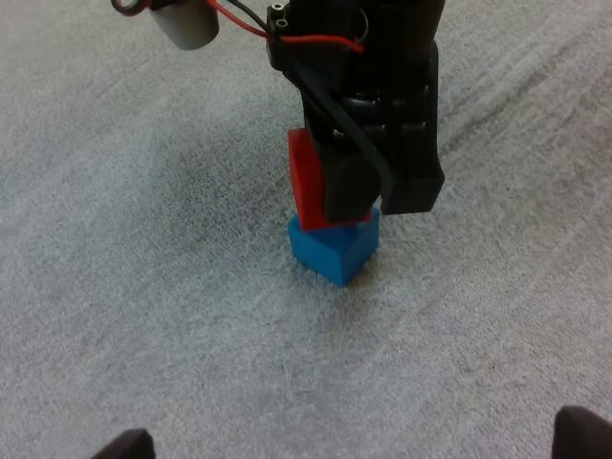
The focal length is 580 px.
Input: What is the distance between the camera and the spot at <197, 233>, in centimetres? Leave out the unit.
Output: 41.1
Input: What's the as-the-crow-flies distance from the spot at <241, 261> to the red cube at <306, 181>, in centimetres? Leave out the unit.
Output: 11.2
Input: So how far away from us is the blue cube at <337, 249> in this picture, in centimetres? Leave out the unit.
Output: 34.3
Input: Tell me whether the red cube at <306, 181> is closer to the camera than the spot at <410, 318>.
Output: yes
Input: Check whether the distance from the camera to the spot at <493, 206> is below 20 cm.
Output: no
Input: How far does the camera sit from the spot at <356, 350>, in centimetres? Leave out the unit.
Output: 35.7
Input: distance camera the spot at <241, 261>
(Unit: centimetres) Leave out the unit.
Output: 39.7
